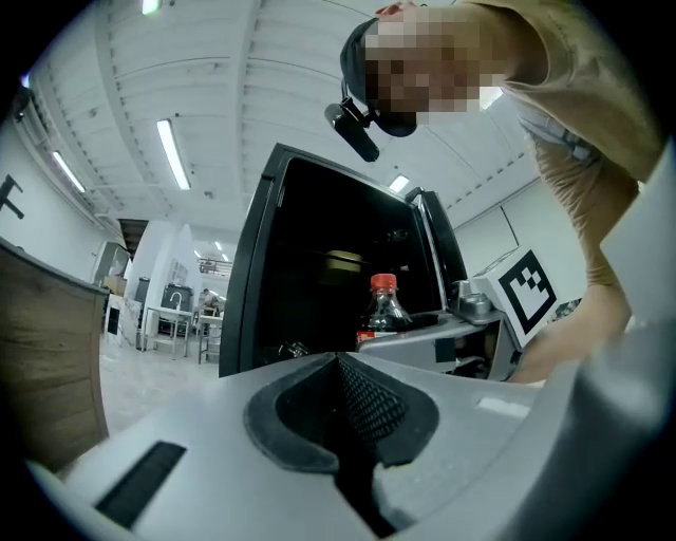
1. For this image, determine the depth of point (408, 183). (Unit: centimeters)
approximately 236.9 centimeters
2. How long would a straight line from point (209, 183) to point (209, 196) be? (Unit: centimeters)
approximately 38.8 centimeters
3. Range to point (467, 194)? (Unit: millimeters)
approximately 2407 millimeters
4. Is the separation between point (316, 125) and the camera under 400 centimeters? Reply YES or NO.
YES
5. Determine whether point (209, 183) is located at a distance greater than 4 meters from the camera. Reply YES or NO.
NO
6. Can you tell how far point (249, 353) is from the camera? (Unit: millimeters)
approximately 142 millimeters
